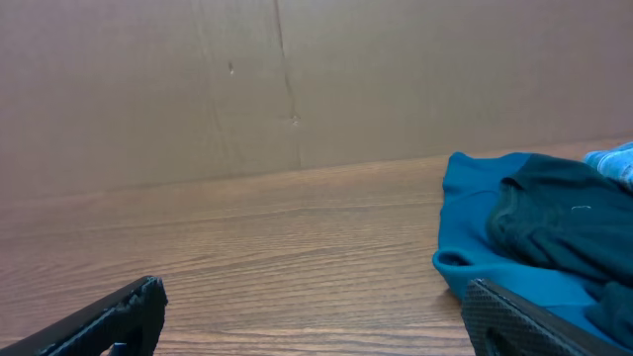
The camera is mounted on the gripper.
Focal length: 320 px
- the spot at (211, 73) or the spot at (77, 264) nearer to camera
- The spot at (77, 264).
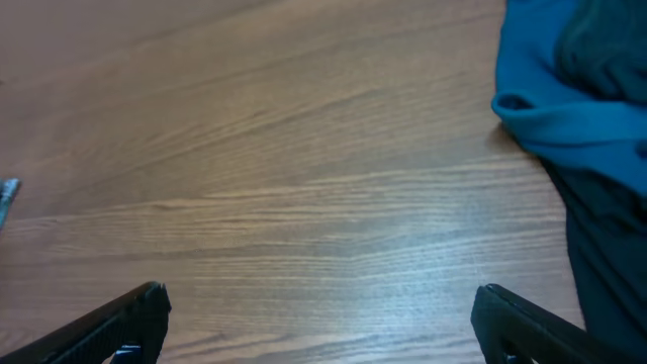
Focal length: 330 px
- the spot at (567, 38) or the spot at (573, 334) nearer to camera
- The spot at (573, 334).
